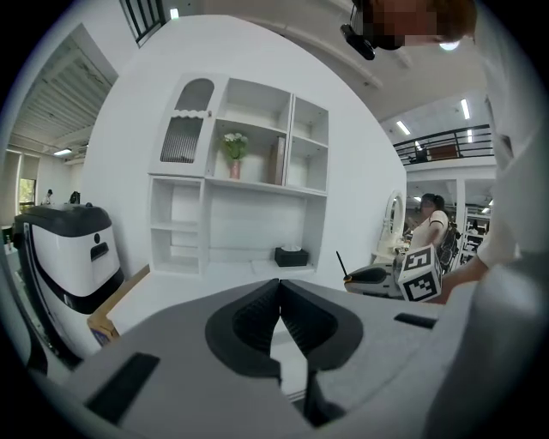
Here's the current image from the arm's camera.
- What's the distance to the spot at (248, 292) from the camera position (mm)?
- 83 millimeters.
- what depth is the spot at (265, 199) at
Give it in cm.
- 89.2 centimeters.
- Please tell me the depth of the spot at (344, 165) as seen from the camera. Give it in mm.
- 1042 millimeters.
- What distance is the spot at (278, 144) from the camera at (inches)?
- 25.4 inches.
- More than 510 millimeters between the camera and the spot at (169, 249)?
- Yes.
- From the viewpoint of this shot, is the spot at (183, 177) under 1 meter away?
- Yes.
